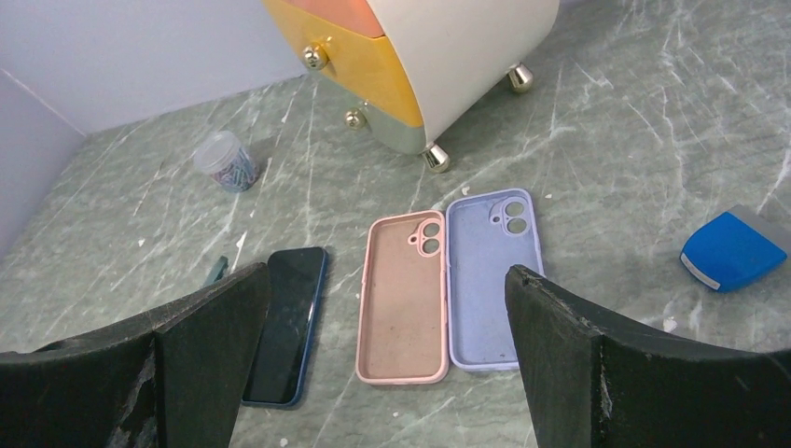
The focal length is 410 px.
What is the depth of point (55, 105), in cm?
74.9
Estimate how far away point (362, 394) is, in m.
0.321
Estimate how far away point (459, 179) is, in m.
0.398
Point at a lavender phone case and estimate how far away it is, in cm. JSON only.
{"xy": [487, 247], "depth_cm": 34.4}
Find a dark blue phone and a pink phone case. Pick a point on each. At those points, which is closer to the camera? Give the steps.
Dark blue phone: pixel (298, 265), depth ≈ 40.3 cm
Pink phone case: pixel (402, 333), depth ≈ 33.3 cm
Depths: 33.3 < 40.3
Answer: pink phone case
